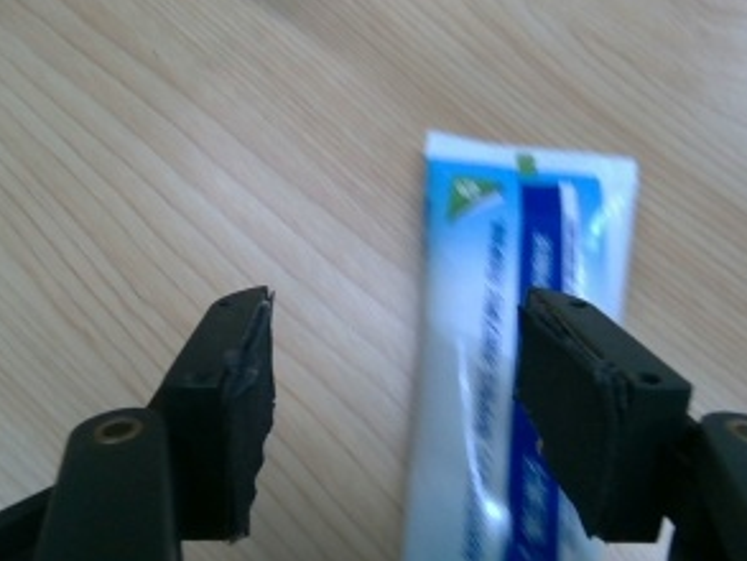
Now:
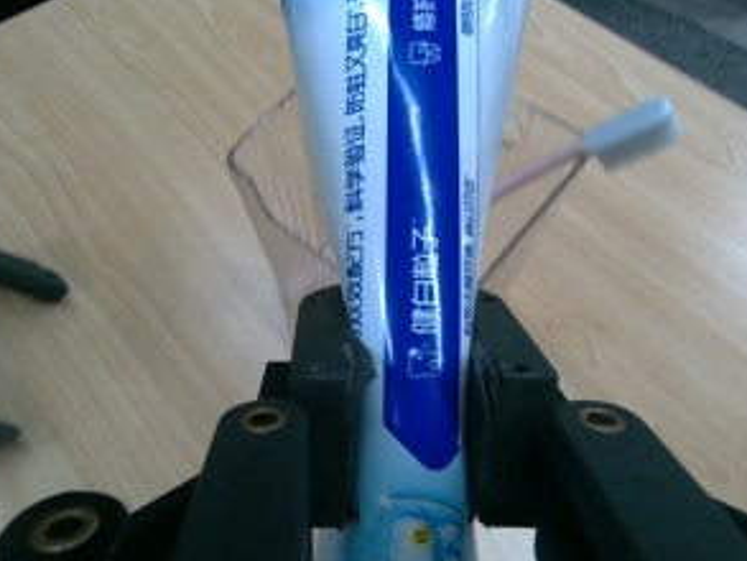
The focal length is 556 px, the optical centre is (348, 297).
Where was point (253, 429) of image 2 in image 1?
on the gripper
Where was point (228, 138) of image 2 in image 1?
out of view
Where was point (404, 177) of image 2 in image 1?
moved
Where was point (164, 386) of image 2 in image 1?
[4, 19]
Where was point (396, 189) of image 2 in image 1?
moved
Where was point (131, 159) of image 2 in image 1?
out of view
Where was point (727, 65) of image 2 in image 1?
out of view
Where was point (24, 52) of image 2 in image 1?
out of view
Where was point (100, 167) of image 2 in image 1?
out of view
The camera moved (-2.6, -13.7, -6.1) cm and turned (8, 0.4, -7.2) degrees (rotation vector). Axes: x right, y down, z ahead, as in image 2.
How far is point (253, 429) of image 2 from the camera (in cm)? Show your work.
In image 1: it moves with the camera, so can't triangulate
Depth by eye ≈ 6.8 cm
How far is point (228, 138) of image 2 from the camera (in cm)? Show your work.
In image 1: out of view, so can't triangulate
Depth by eye ≈ 36.3 cm
